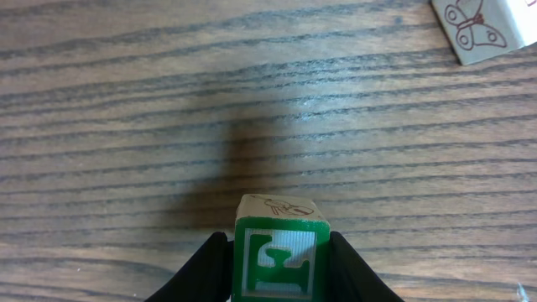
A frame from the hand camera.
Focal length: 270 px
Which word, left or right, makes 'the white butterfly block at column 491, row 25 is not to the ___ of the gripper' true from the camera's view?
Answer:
left
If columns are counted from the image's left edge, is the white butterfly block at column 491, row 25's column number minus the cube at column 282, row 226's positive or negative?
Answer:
positive
